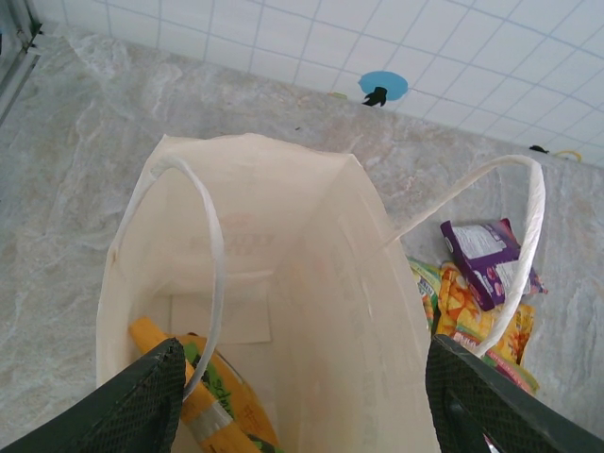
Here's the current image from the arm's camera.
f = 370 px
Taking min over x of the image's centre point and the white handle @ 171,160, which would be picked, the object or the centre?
the object
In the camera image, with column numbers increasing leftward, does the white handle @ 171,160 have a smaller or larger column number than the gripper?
larger
